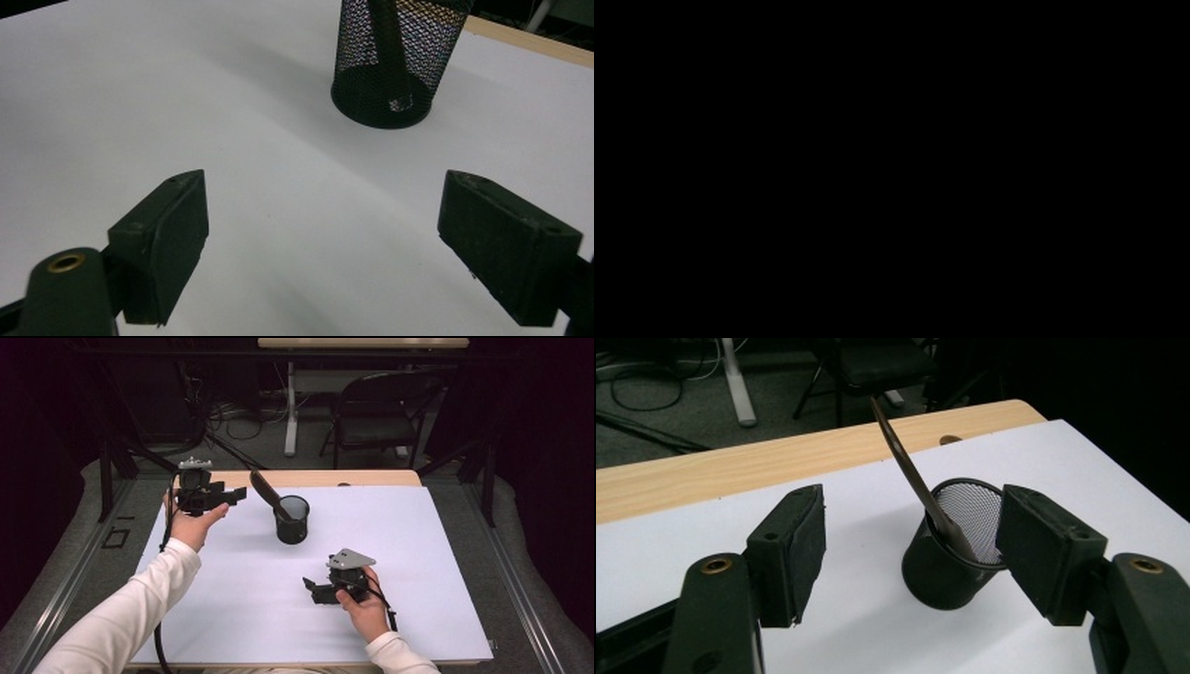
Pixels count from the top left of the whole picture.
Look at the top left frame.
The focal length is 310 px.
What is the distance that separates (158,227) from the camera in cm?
6.5

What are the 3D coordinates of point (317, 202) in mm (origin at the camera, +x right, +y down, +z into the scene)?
(13, 22, 192)

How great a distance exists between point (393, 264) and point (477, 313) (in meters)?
0.045

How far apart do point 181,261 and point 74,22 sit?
0.396 m

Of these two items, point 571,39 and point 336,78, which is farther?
point 571,39

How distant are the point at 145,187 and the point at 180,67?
0.459ft

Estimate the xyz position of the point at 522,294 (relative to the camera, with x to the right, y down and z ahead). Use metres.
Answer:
(0.051, 0.029, 0.068)

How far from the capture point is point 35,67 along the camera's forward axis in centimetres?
28.7

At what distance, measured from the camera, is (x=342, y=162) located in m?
0.214

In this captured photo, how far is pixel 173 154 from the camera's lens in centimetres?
21.7

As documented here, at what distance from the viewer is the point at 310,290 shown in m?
0.157

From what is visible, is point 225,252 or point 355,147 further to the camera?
point 355,147

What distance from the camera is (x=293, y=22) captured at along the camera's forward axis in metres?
0.348

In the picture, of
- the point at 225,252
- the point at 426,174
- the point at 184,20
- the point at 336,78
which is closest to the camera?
the point at 225,252

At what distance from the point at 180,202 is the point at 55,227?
15.8 centimetres

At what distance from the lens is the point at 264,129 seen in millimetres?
235

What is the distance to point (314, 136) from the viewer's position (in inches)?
9.05

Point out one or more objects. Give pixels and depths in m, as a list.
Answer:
- cup [397, 63]: 0.195 m
